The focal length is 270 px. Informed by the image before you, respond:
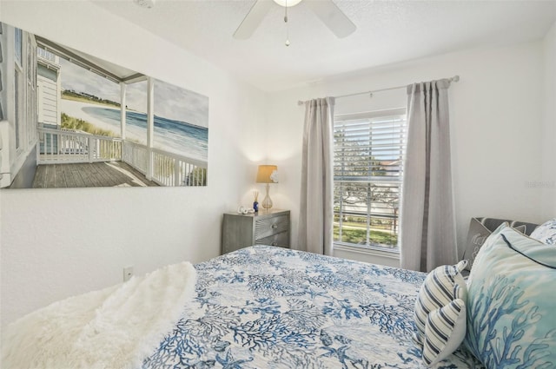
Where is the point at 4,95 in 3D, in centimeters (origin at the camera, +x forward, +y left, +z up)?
(152, 155, 50)

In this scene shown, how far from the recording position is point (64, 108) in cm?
177

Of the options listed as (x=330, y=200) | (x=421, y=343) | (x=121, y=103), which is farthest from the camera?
(x=330, y=200)

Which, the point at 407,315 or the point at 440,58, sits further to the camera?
the point at 440,58

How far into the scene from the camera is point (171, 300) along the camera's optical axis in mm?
1208

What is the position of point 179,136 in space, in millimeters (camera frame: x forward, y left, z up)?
(2547, 937, 454)

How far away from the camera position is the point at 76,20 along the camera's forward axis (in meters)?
1.83

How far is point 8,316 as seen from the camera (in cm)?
159

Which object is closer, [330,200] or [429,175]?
[429,175]

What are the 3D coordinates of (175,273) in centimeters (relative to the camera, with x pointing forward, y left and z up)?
(153, 58, -51)

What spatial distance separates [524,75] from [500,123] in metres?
0.43

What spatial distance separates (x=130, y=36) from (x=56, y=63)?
2.06 feet

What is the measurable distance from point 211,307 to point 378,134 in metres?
2.59

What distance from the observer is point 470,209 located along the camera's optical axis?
2541 millimetres

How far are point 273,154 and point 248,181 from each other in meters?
0.54

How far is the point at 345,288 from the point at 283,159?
235 cm

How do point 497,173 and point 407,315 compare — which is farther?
point 497,173

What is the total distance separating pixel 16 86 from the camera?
5.15 ft

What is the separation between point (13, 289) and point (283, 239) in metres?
2.43

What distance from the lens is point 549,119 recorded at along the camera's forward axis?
212 centimetres

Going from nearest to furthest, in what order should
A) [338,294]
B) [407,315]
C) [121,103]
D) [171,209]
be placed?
[407,315], [338,294], [121,103], [171,209]

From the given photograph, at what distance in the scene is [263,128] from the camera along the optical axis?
12.2 ft

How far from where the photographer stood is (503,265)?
2.60ft
